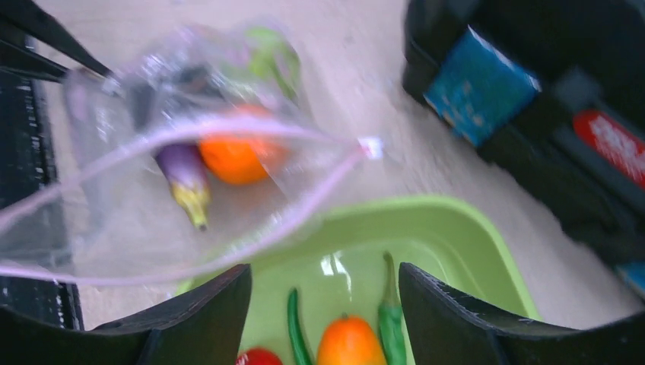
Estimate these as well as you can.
> Range to the spot at (427,90), in centimetres?
30.8 cm.
> Looking at this photo, is the spot at (468,105) farther from the camera than the spot at (618,20)?
Yes.
> From the camera's point of view, is the spot at (531,50) or the spot at (262,265) farther away?
The spot at (262,265).
> how far away is the spot at (531,50) from the spot at (262,265)
Use centimetres.
28.5 cm.
> Say how far the spot at (571,209) is from the spot at (163,244). Use centimetres.
40.9 cm.
> How far does the spot at (163,244) lie from the point of view of this shot, in centimetres?
34.3 cm.
> How far from the camera would you say the spot at (571,209) is, in centimetres?
31.4 cm.
